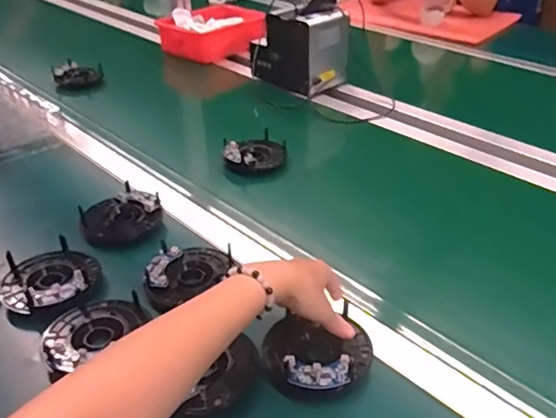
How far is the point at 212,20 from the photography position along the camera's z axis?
1457 mm

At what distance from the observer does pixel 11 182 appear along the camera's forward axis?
869 millimetres

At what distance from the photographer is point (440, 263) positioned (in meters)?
1.063

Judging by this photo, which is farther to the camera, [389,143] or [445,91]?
[445,91]

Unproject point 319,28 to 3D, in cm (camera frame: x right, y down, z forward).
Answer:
(8.6, -36.0, 107.4)

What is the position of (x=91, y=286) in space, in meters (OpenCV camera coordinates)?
(-0.202, 0.085, 0.575)

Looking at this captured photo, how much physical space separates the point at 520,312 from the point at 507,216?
19.4cm

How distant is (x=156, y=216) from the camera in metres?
0.702

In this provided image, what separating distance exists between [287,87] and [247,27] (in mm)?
302

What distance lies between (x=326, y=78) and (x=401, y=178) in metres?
0.257

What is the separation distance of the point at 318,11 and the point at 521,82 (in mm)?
1197

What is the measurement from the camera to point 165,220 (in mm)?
710

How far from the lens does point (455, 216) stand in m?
1.043

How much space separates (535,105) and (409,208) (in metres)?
1.283

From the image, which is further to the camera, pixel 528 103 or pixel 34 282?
pixel 528 103

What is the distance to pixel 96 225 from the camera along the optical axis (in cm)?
68.0

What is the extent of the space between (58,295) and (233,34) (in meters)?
0.950

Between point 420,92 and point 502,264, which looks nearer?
point 502,264

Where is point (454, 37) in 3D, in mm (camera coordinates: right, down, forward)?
(527, -510, 1569)

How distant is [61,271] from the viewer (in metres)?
0.598

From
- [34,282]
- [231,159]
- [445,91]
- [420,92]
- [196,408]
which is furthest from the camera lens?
[445,91]

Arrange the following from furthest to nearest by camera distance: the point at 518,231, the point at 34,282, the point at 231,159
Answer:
the point at 518,231 > the point at 231,159 > the point at 34,282

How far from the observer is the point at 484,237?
1032 millimetres
